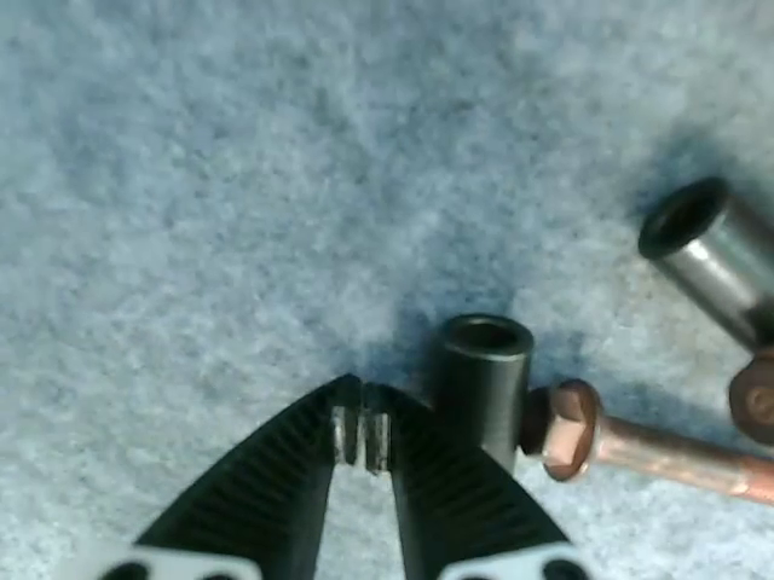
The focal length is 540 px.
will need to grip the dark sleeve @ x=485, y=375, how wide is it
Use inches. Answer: approx. 0.7 inches
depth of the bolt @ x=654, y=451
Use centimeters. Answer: approx. 11.1 centimeters
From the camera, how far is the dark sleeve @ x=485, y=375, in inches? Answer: approx. 3.9 inches
